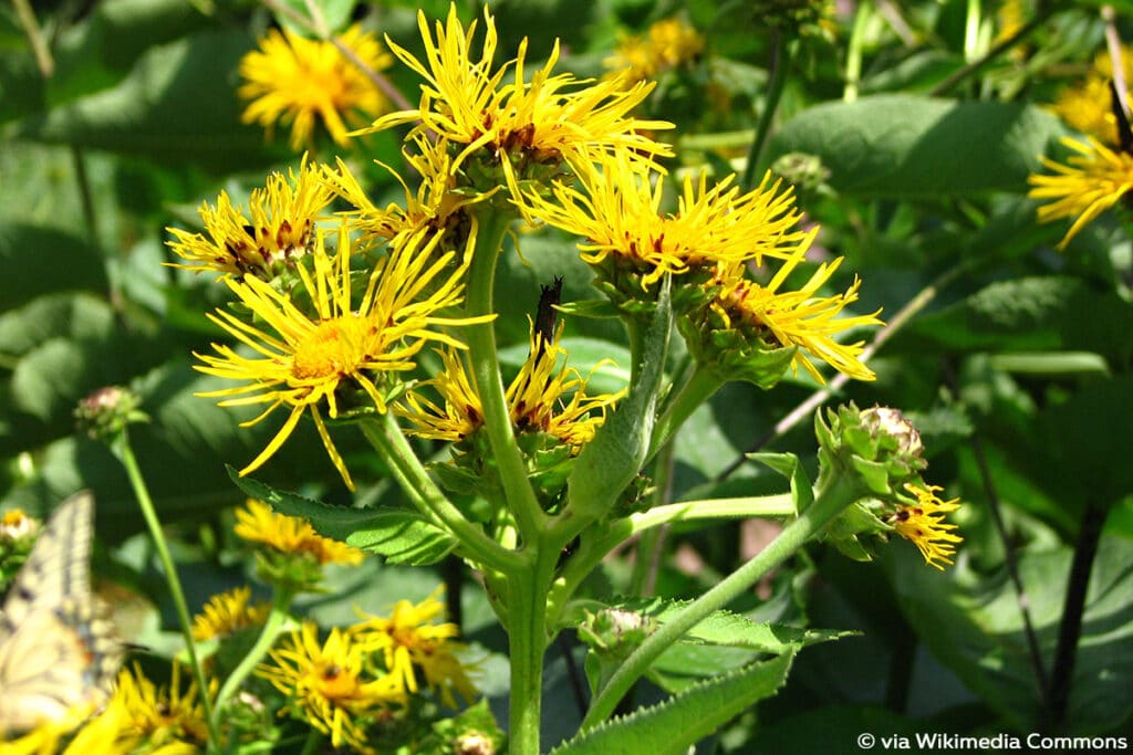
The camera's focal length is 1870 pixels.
Prompt: Quick question, how long is the green stem at (491, 377) (m)? Tell me briefly.
Response: Physically, the green stem at (491, 377) is about 0.080 m in length.

Prompt: How far does the hairy stem at (172, 573) lie from the point of view of this shot (m)? Tell me briefly.
Response: From the viewpoint of this photo, the hairy stem at (172, 573) is 0.558 m away.

Prompt: how far away is the green stem at (491, 377) from the camera in this shot
Measure in m. Tell me briefly.
Response: In this image, the depth of the green stem at (491, 377) is roughly 0.449 m.

